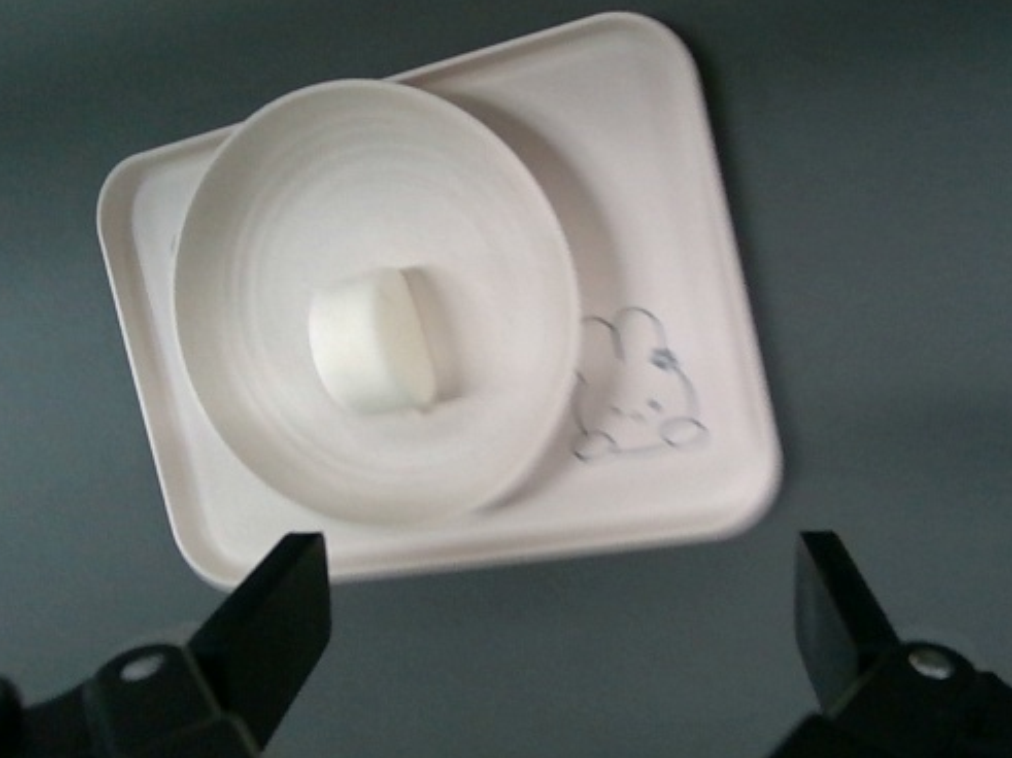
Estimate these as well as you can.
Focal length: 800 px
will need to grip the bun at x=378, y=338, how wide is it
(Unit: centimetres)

approximately 4.6 centimetres

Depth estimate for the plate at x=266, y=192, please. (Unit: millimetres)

approximately 355 millimetres

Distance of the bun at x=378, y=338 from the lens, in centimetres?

approximately 32.3 centimetres

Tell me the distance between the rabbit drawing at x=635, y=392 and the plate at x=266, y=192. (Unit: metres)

approximately 0.186 metres

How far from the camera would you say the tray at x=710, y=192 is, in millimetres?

approximately 321 millimetres

